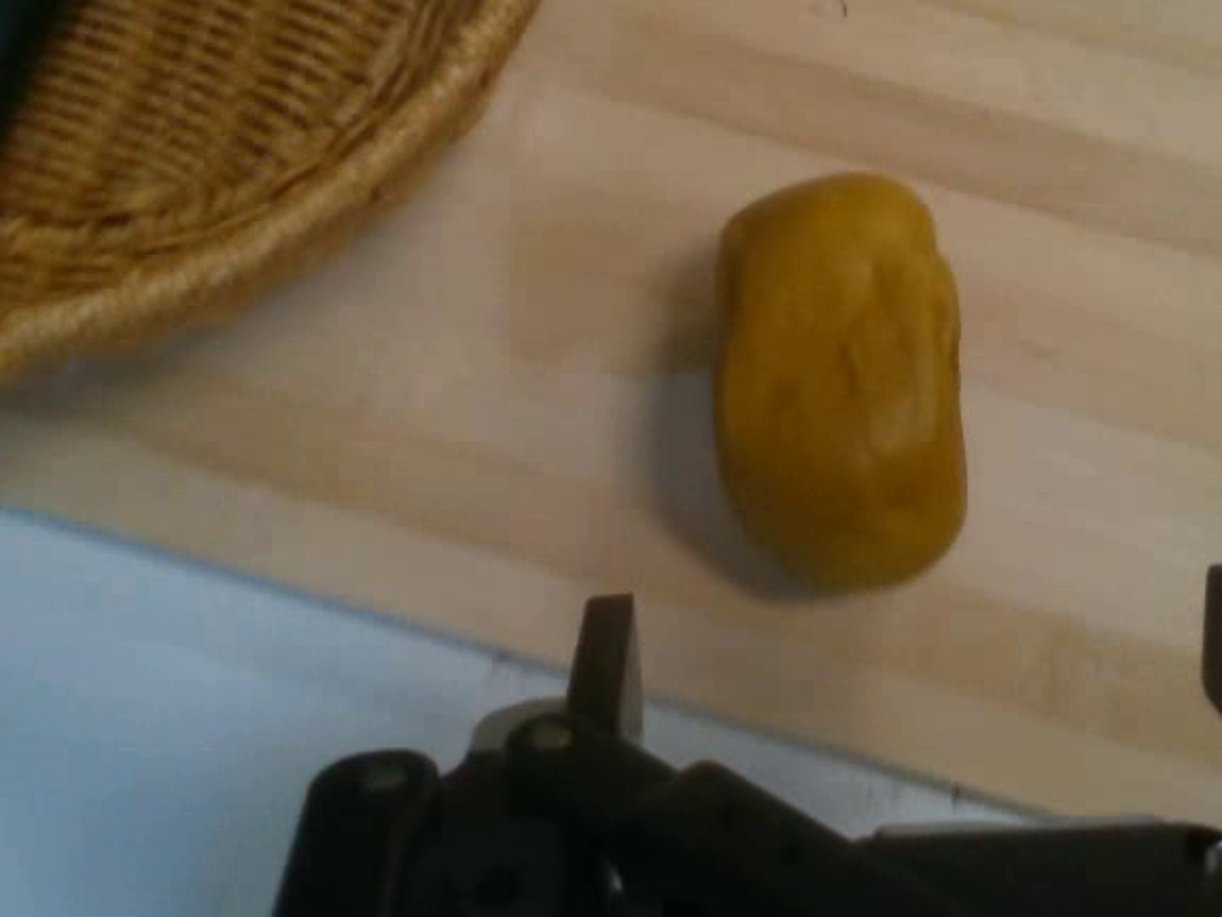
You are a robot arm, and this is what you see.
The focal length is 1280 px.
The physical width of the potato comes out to 1.9 in.
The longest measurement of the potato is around 3.4 in.
